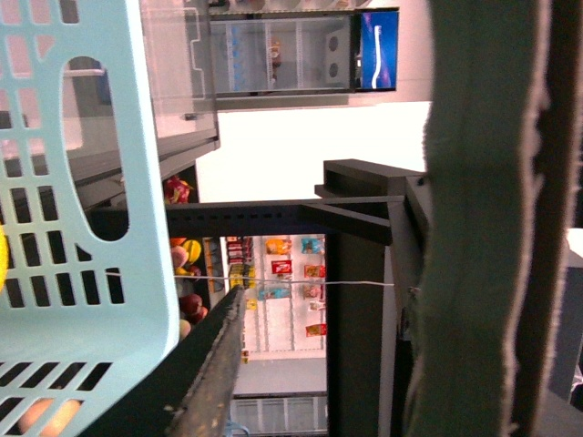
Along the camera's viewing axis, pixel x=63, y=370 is 8.4 inches out.
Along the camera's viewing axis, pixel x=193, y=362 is 2.7 inches out.
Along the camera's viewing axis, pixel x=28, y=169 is 8.9 inches out.
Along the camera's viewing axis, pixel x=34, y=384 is 8.6 inches out.
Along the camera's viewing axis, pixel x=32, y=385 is 8.5 inches out.
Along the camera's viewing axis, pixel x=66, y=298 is 10.3 inches out.
